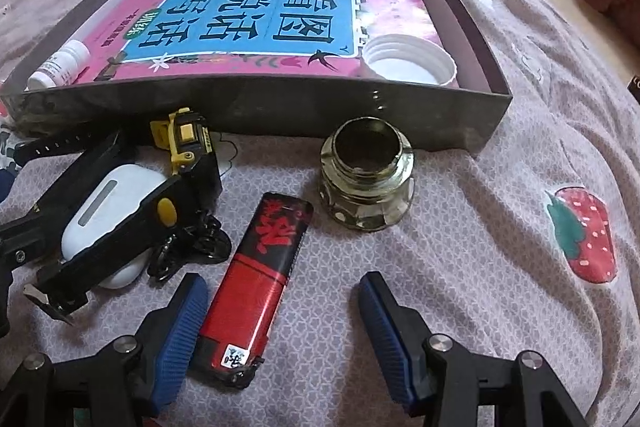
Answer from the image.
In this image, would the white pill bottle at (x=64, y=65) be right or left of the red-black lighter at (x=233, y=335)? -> left
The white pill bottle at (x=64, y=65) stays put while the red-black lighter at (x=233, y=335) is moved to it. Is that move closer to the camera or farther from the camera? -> farther
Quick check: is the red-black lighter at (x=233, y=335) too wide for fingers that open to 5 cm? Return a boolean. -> False
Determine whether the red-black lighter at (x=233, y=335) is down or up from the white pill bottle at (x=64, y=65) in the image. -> down
